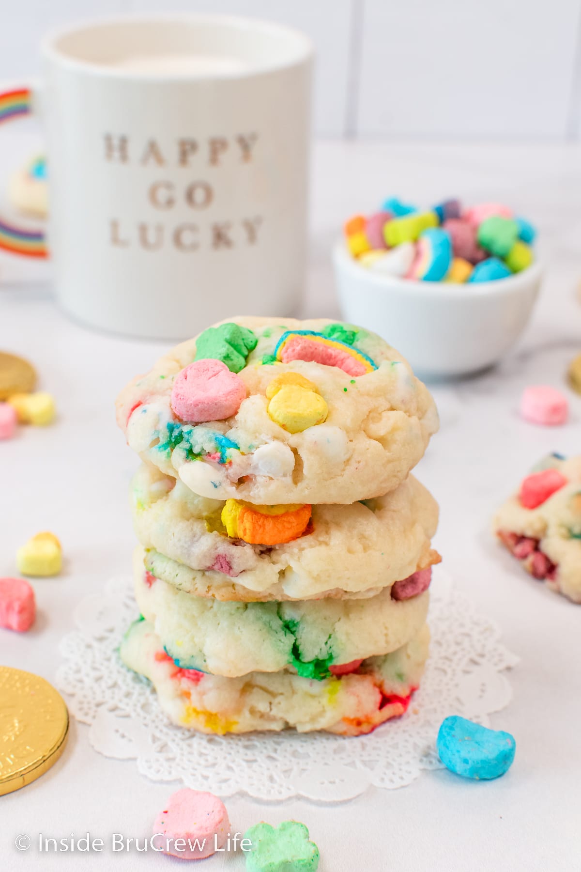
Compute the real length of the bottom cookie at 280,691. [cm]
6.7
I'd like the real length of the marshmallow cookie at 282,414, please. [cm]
7.1
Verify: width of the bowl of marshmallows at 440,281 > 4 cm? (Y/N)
Y
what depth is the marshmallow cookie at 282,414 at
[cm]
35.7
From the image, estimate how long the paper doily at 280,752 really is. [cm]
10.4
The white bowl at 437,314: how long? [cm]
5.8
